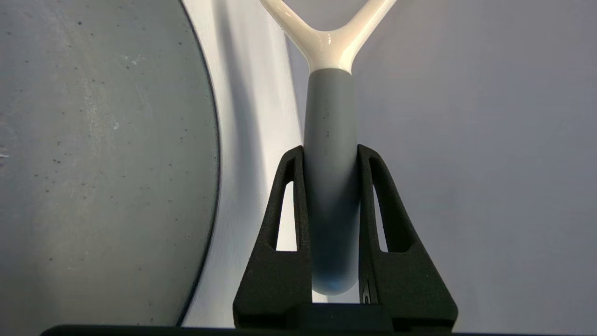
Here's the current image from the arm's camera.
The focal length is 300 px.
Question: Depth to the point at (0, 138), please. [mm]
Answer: 85 mm

